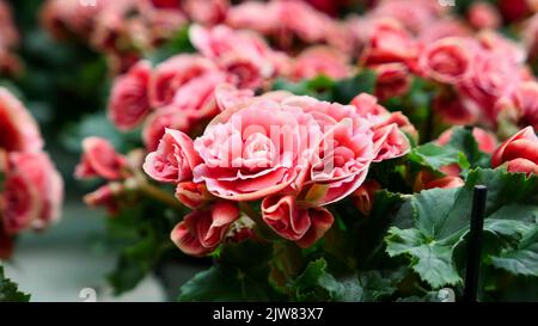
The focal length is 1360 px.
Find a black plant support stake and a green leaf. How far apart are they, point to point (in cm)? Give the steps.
Black plant support stake: at (475, 244), depth ≈ 64.0 cm
Green leaf: at (343, 285), depth ≈ 67.1 cm
Gap across the image ≈ 6.4 cm
Depth gap = 67.1 − 64.0 = 3.1 cm
Distance = √(gap across the image² + depth gap²) = √(6.4² + 3.1²) = 7.1 cm
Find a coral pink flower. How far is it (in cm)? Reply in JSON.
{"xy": [254, 149], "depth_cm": 65.1}
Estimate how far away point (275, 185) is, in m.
0.642
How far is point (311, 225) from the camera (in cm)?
66.5
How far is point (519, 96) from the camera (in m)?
0.780
